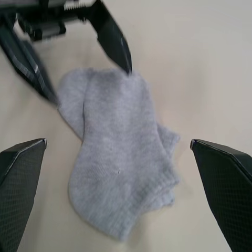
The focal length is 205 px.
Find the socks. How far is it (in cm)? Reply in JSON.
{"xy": [118, 167], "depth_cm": 18.6}
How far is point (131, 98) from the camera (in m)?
0.226
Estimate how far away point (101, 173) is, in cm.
18.4
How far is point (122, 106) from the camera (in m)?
0.222
